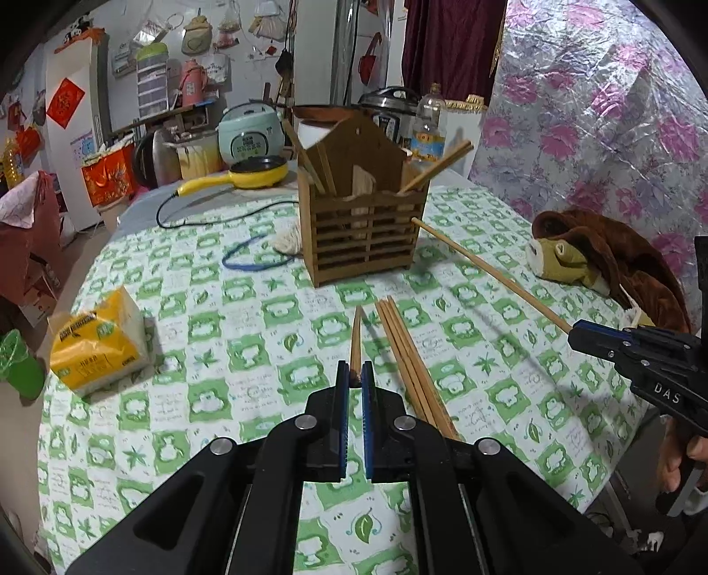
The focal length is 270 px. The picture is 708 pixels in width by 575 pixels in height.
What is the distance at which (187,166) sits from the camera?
0.696 m

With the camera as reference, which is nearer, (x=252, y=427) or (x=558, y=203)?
(x=252, y=427)

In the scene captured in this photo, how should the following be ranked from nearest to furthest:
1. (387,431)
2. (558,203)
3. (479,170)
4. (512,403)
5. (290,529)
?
(290,529) → (387,431) → (512,403) → (558,203) → (479,170)

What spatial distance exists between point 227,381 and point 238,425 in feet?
0.158

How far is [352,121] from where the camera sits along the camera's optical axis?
268 mm

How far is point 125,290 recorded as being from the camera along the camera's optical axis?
23.6 centimetres

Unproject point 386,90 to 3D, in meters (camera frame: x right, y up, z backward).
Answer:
(0.119, 0.801, -0.802)

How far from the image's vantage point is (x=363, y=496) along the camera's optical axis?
0.173 m

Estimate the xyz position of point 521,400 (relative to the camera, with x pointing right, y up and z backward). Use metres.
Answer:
(0.176, -0.105, -0.236)

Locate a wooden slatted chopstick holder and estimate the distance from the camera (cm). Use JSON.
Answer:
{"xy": [365, 230], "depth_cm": 30.9}

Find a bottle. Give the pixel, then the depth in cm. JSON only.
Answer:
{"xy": [427, 128], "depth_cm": 70.8}

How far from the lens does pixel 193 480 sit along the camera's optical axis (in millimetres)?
47

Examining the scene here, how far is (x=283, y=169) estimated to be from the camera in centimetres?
58.6

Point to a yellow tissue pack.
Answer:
[100,345]

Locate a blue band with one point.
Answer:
(255, 257)

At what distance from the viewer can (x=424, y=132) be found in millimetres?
714

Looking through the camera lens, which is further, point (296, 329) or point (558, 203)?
point (558, 203)

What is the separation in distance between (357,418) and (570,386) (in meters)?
0.260

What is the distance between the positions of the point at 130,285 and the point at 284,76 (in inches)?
86.17

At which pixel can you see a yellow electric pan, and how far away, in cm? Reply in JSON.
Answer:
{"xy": [255, 173], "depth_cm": 54.3}

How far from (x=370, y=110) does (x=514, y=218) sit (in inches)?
24.52

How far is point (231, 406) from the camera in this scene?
0.712ft
